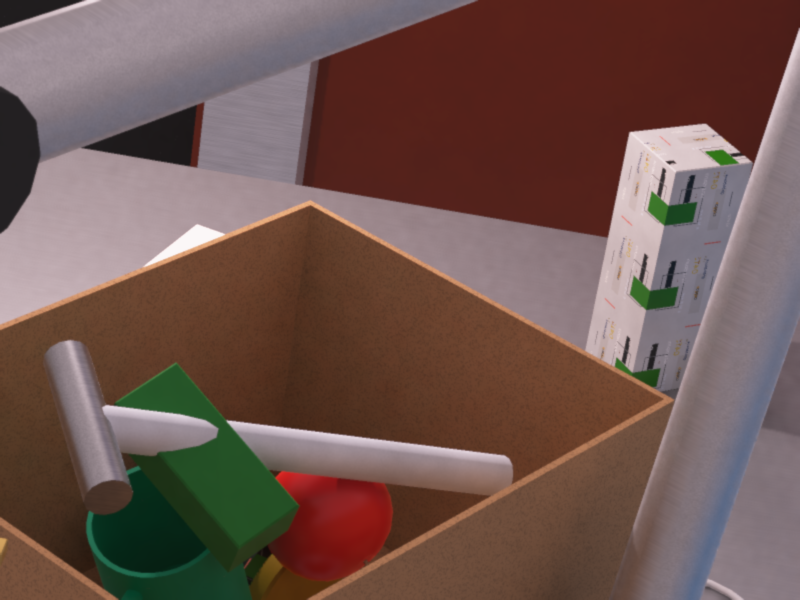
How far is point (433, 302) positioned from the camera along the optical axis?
1.628 m

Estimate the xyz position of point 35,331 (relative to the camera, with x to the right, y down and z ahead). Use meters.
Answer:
(-0.217, 0.019, 1.515)

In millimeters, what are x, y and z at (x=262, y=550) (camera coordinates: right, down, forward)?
(-84, 153, 1553)

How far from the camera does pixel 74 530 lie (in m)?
1.631

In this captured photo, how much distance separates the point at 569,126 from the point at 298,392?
1378 millimetres

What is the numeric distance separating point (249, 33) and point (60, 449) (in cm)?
68.1

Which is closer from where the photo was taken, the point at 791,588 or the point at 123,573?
the point at 123,573

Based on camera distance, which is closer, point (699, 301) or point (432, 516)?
point (432, 516)

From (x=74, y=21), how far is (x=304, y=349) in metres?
0.827

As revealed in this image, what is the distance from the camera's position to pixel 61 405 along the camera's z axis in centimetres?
140.9

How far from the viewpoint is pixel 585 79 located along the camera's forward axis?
9.945 ft

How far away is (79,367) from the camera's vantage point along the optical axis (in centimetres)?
142.2

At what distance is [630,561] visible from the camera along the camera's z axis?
144.3cm

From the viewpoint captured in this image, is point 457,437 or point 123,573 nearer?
point 123,573

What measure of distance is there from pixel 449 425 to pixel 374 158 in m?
1.481

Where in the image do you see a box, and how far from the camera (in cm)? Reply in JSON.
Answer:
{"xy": [665, 249], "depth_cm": 188.6}

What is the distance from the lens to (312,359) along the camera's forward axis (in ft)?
5.644

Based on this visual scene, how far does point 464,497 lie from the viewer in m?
1.663
